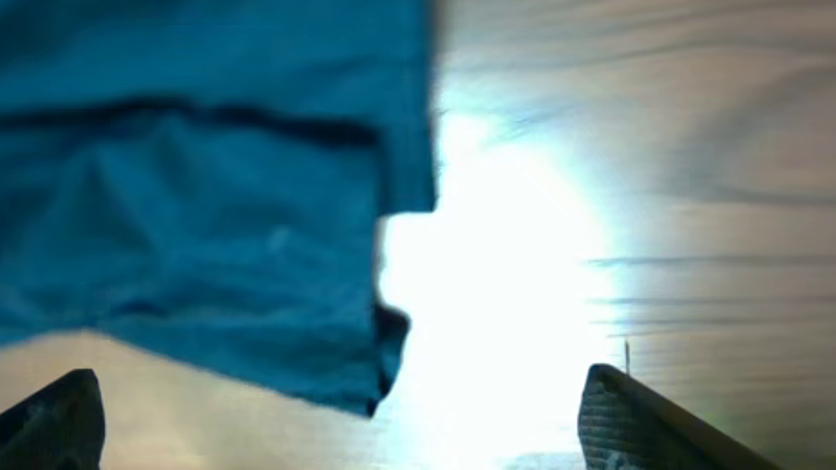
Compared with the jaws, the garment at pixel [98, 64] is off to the left.
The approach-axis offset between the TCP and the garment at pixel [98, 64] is 161 millimetres.
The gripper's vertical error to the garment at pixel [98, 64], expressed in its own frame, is 24 millimetres up.
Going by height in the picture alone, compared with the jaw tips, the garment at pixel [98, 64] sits higher.
